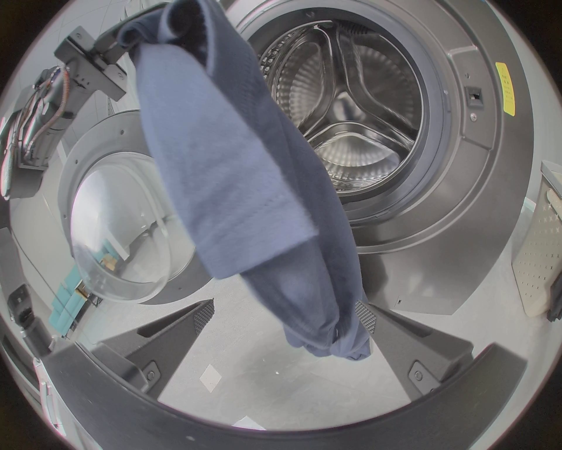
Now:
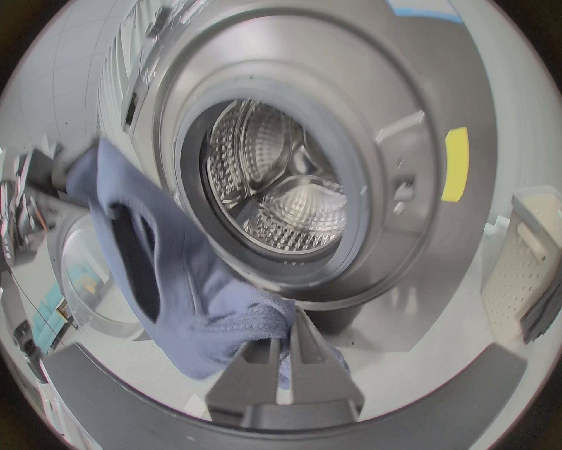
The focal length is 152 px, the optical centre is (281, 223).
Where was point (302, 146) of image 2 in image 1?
[345, 93]
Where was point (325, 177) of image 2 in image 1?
[368, 126]
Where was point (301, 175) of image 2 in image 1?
[342, 123]
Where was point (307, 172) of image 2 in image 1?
[348, 121]
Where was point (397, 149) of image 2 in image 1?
moved
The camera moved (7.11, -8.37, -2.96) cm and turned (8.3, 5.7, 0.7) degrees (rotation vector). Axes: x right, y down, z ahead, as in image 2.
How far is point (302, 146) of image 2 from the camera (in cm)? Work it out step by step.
Match in image 1: (345, 93)
Lens distortion: too large to triangulate
Depth by eye ≈ 38.6 cm
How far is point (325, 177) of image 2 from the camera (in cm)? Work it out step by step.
Match in image 1: (368, 126)
Lens distortion: too large to triangulate
Depth by eye ≈ 42.5 cm
